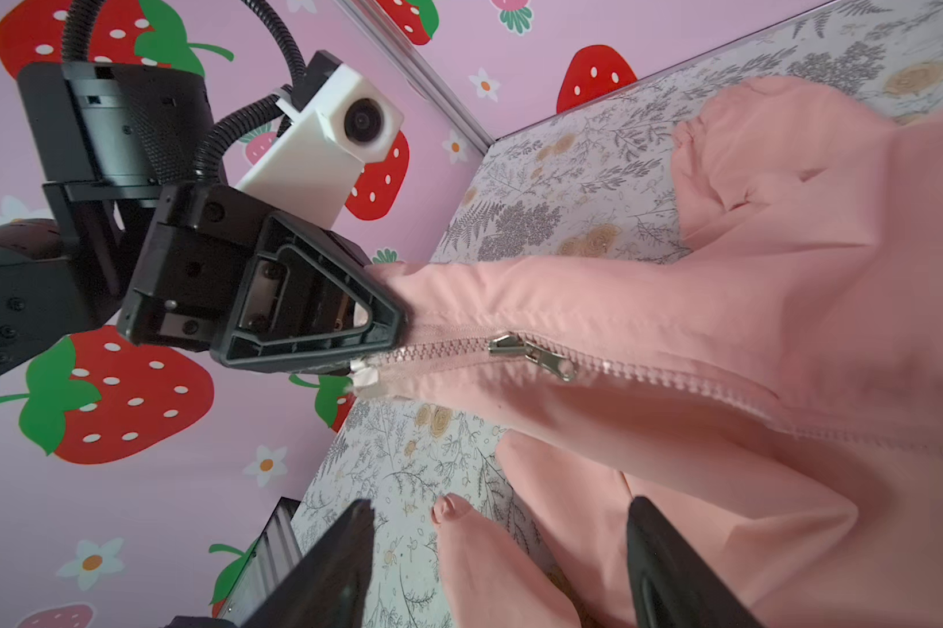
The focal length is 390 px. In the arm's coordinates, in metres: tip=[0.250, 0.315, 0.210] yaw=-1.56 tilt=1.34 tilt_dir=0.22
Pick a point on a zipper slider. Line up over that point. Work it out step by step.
Zipper slider: pixel (508, 344)
Spot straight below the gripper: (752, 626)
Gap right in the picture ~ -0.002 m
Gap up in the picture ~ 0.061 m
Picture right, in the arm's axes = (cos(yaw), sin(yaw)) = (cos(-1.56), sin(-1.56)) = (0.011, -1.000)
Picture up, in the arm's axes = (-sin(yaw), cos(yaw)) = (1.000, 0.011)
Move = gap right * picture right + gap up * picture up = -0.002 * (0.011, -1.000) + 0.061 * (1.000, 0.011) = (0.061, 0.003) m
Target = tip + move = (0.250, 0.315) + (0.061, 0.003) = (0.311, 0.318) m
Distance to move = sqrt(0.061**2 + 0.003**2) = 0.061 m
Lined up before the move (within 0.02 m)? 0.061 >= 0.02, so no
